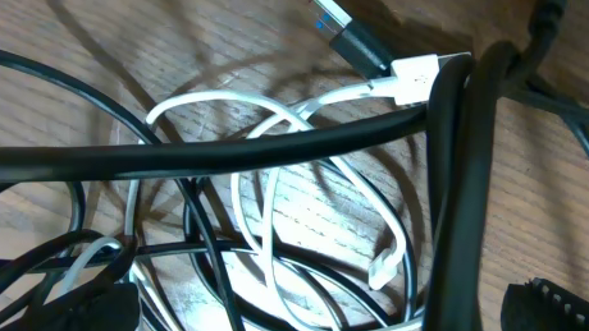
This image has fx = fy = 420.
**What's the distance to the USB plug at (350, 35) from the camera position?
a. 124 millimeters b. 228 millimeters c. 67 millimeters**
a

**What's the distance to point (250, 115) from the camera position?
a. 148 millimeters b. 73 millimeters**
a

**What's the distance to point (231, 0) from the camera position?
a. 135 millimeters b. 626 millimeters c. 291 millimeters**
a

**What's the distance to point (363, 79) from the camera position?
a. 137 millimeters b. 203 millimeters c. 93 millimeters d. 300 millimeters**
a

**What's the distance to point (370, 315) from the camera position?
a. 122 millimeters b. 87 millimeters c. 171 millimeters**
c

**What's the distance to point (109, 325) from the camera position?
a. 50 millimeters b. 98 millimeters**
b

